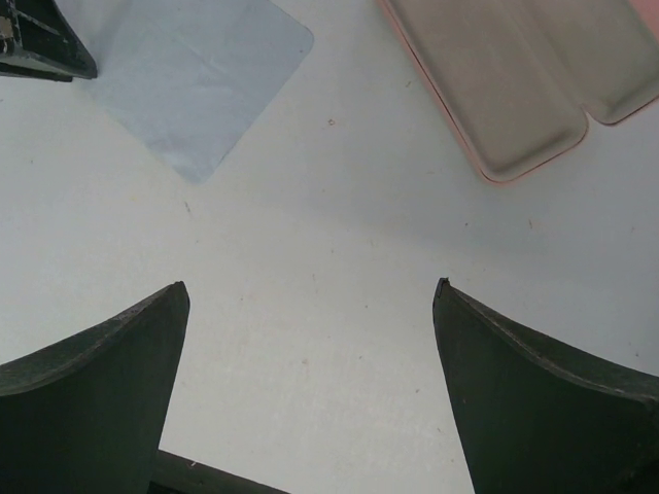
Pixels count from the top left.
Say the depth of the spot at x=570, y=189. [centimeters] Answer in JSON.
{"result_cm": 28.2}
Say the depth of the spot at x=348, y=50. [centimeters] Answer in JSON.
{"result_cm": 30.2}
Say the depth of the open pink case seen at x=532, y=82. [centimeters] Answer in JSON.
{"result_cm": 28.7}
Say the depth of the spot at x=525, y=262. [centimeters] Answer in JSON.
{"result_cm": 28.3}
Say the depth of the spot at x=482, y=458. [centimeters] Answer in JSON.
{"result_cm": 10.8}
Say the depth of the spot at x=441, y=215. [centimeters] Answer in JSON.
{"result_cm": 29.0}
